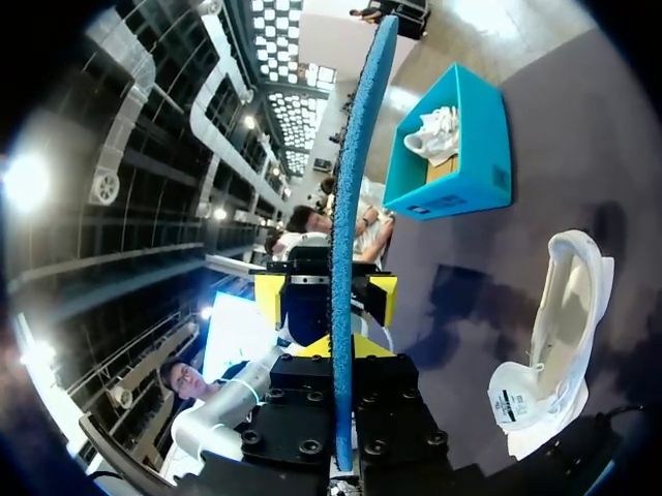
closest between the blue insole seen at 357,155 and point 201,288 - the blue insole seen at 357,155
less depth (point 222,93 vs point 228,336) - point 228,336
farther from viewpoint point 203,244 vs point 298,180 - point 298,180
depth to point 307,301 - 21 centimeters
